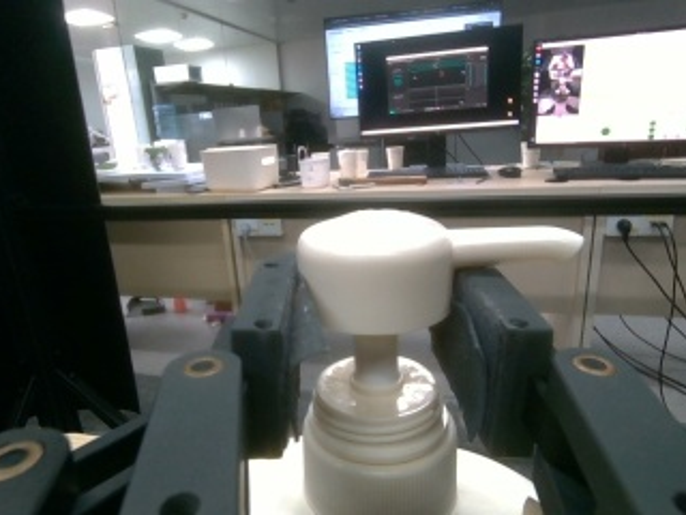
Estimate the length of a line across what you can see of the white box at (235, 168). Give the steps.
Physical size ≈ 26.2 cm
Opposite edges: (204, 168), (277, 168)
Size in pixels = 277 - 204 = 73 px
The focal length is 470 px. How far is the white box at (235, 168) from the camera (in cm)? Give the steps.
Depth = focal length × physical size / size in pixels = 470 × 26.2 / 73 = 168.7 cm
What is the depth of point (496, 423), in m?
0.08
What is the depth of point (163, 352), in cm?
213.5
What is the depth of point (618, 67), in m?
1.50
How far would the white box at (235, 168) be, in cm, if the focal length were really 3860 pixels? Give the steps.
Depth = focal length × physical size / size in pixels = 3860 × 26.2 / 73 = 1385.4 cm
